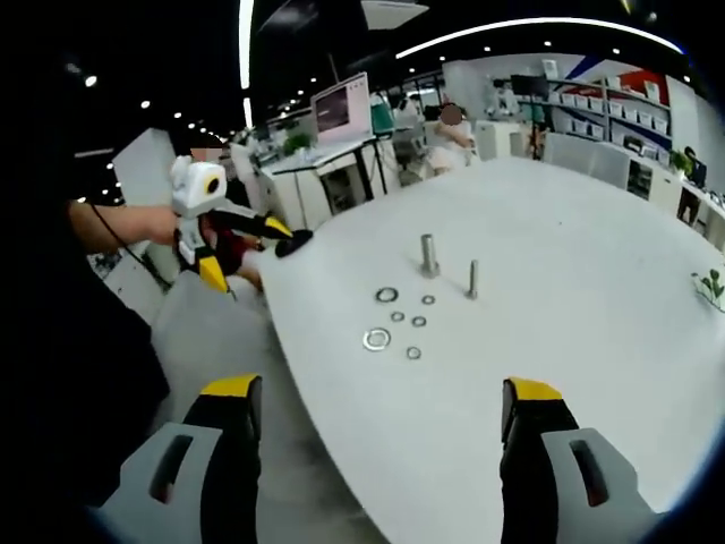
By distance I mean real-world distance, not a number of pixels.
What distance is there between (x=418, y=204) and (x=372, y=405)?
20.61 inches

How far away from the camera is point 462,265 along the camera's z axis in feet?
1.226

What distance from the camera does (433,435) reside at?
0.611 ft

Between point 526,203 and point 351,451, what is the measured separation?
64.3 centimetres

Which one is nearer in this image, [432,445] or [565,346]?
[432,445]

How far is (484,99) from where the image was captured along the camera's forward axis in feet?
8.812

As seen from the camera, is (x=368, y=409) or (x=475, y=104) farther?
(x=475, y=104)

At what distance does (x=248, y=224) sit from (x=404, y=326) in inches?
10.53

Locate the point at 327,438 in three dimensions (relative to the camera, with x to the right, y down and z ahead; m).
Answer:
(-0.044, 0.165, 0.205)

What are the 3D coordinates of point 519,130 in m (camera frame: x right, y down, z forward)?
(2.023, -1.987, 2.356)

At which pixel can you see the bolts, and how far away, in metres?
(429, 255), 0.347 metres

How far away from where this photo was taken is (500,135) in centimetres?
228.6

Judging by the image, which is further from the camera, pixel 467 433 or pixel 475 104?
pixel 475 104

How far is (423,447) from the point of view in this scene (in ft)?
0.588

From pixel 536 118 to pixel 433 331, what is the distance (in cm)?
367.6

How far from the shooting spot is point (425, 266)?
361mm

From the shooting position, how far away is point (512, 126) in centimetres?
229.8

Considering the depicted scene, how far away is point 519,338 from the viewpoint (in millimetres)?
243
